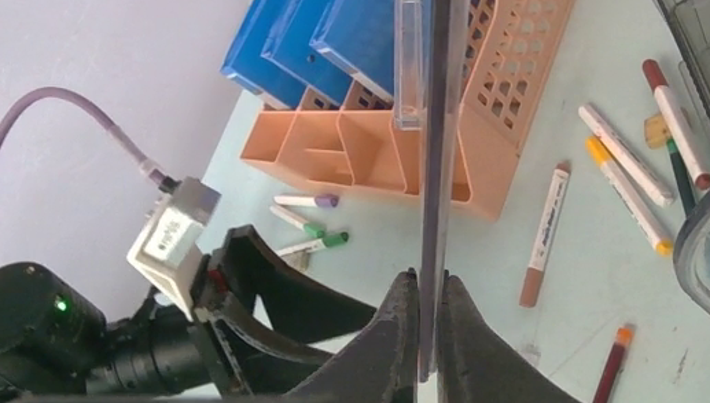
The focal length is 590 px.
The point at 674,367 lies at roughly 0.36 metres from the camera.
The camera sees the point at 216,19 at a depth of 1.06 metres.
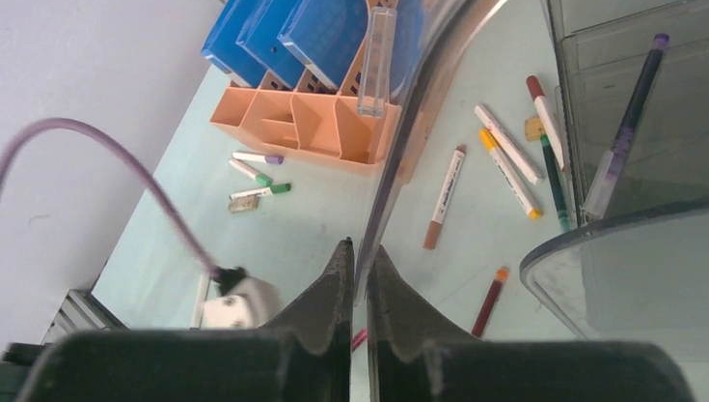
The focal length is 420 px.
The point at 190,320 lies at roughly 0.63 metres from the camera.
The camera sees the point at 180,6 at a depth of 0.92 metres.
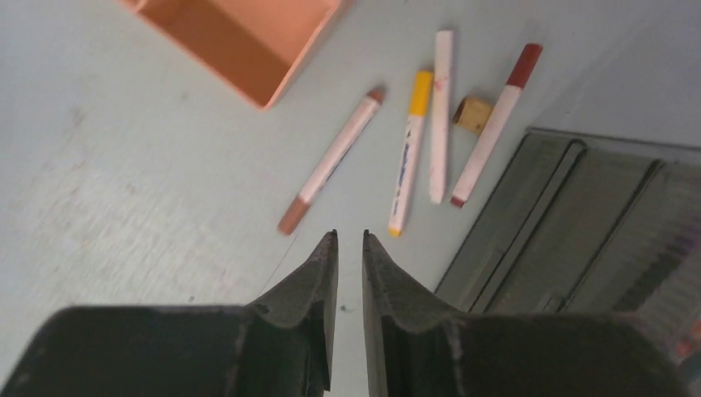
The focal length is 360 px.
The point at 162,271 lies at roughly 0.27 metres from the camera.
The camera sees the point at 133,256 at a depth of 0.26 metres.
